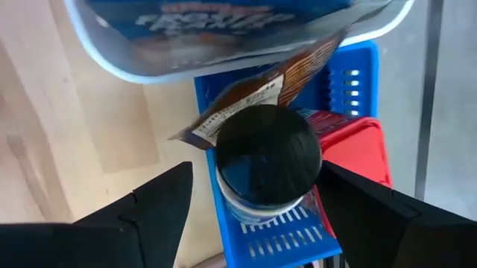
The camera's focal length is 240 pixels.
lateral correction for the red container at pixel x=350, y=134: right
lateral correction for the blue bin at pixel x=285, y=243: right
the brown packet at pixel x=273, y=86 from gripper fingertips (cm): 4
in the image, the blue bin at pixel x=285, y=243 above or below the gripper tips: below
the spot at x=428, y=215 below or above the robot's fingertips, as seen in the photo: below
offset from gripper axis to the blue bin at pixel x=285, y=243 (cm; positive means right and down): 3, 9
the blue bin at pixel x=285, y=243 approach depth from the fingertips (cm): 5
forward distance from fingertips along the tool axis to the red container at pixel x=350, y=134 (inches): 1
